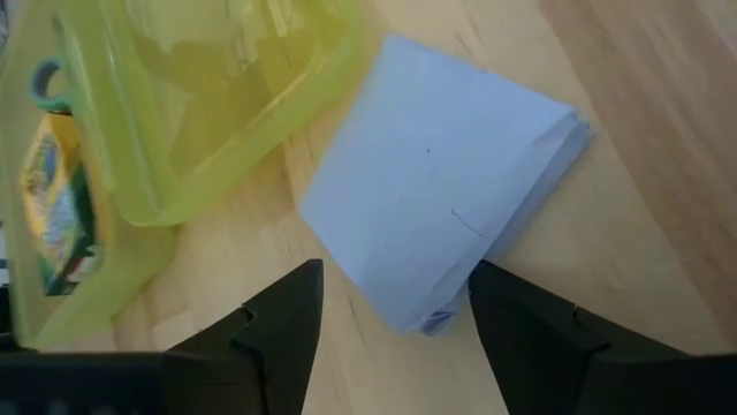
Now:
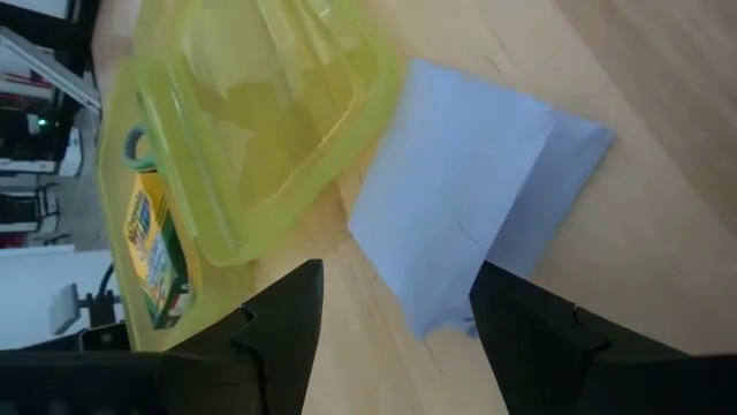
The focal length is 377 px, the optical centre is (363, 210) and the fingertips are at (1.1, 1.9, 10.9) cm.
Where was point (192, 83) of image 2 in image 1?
[131, 29]
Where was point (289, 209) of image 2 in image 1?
[225, 173]
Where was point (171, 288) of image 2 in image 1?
[73, 250]
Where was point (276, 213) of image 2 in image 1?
[211, 176]
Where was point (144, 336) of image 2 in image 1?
[32, 302]
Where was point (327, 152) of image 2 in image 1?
[275, 114]
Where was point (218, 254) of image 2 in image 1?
[136, 213]
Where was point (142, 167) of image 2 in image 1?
[52, 107]
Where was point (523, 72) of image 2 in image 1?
[494, 55]
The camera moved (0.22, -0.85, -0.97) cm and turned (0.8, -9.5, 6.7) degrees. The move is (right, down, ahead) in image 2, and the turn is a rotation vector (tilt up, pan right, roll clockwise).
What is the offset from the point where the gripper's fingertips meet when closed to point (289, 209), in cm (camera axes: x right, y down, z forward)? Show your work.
Same point in image 1: (225, 173)
Lens distortion: small
Corrected for the turn = (225, 173) rotated by (-0.8, 9.5, -6.7) degrees = (290, 192)
Parallax in y = 192 − 209 = -17 px
Pixels from centre = 192 − 210 = -18 px
Depth = (focal length × move down − pixels from centre × move ahead) ÷ parallax = (377 × (-0.85) − (-18) × (-0.97)) ÷ (-17) = (-320.45 − 17.46) ÷ (-17) = -337.91 ÷ (-17) = 19.9 cm
Right of the camera = (x − centre x) × depth ÷ focal length = (289 − 363) × 19.9 ÷ 377 = -3.9 cm
Down from the camera = (y − centre y) × depth ÷ focal length = (209 − 210) × 19.9 ÷ 377 = -0.1 cm
Offset = (right, down, depth) − fingertips = (-3.9, -0.1, 19.9) − (1.1, 1.9, 10.9) = (-5.0, -2.0, 9.0) cm
Would the fingertips close on that exact spot? no
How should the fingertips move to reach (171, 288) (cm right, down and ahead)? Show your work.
Same point in image 1: (73, 250)
Lens distortion: small
Corrected for the turn = (73, 250) rotated by (-0.8, 9.5, -6.7) degrees = (167, 278)
Parallax in y = 278 − 288 = -10 px
Pixels from centre = 278 − 210 = 68 px
Depth = (focal length × move down − pixels from centre × move ahead) ÷ parallax = (377 × (-0.85) − 68 × (-0.97)) ÷ (-10) = (-320.45 − (-65.96)) ÷ (-10) = -254.49 ÷ (-10) = 25.4 cm
Right of the camera ≈ -13.1 cm
Down from the camera ≈ 5.3 cm
Offset = (right, down, depth) − fingertips = (-13.1, 5.3, 25.4) − (1.1, 1.9, 10.9) = (-14.2, 3.4, 14.5) cm
Would the fingertips close on that exact spot? no
